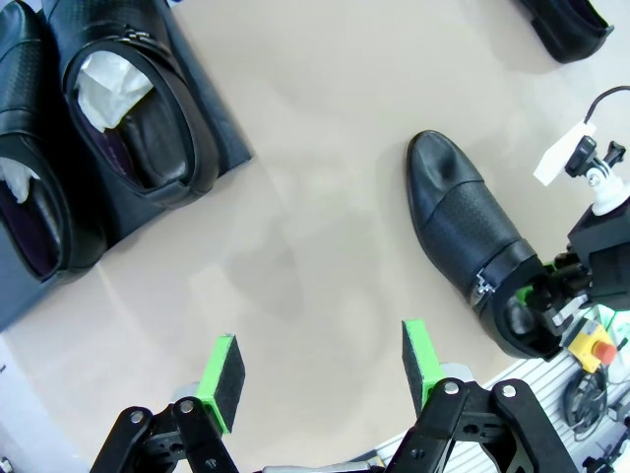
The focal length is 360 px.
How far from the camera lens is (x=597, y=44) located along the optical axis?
0.287 m

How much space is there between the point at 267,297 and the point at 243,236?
0.229 feet

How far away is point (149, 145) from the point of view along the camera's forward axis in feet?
0.813

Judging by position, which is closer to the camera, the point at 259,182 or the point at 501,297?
the point at 501,297

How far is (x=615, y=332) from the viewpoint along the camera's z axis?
534 millimetres

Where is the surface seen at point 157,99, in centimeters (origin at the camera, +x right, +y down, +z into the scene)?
(-12.0, -10.8, 23.7)

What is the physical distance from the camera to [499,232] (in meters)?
0.315

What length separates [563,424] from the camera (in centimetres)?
57.4

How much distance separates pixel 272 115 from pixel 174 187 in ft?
0.608

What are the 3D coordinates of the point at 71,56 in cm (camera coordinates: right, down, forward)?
(-15.8, -11.9, 16.8)

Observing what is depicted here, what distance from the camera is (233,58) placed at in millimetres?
346

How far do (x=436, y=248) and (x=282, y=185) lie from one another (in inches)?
6.76

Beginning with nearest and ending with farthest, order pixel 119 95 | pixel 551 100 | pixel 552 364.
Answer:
pixel 119 95
pixel 551 100
pixel 552 364

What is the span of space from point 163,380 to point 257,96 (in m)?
0.345

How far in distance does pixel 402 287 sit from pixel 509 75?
0.965ft

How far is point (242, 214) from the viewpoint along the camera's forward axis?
0.367 meters

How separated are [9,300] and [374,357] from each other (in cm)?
43.4

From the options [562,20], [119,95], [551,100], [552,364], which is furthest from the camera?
[552,364]

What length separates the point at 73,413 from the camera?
382 millimetres

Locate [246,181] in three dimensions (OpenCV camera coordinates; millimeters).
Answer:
(-73, -63, 363)

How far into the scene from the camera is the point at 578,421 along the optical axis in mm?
546

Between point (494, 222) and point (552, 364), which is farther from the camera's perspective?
point (552, 364)

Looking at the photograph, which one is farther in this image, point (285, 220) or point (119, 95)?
point (285, 220)
